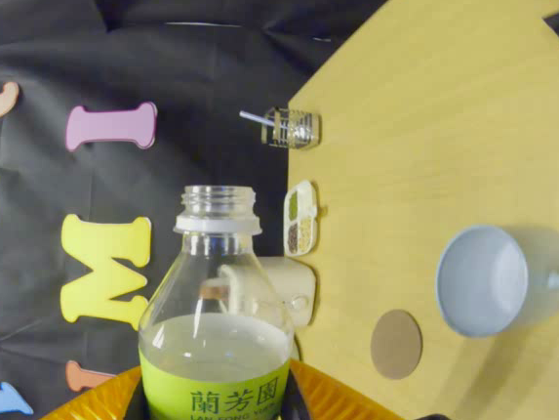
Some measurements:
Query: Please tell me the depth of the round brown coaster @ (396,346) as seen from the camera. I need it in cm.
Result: Around 38.1 cm
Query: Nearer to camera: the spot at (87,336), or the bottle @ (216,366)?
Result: The bottle @ (216,366)
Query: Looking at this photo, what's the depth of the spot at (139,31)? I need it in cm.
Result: Around 79.2 cm
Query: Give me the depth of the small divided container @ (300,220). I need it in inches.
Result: Around 29.0 in
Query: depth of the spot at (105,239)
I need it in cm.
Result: Around 76.5 cm
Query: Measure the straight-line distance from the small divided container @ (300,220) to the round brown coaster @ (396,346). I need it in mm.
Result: Around 419 mm
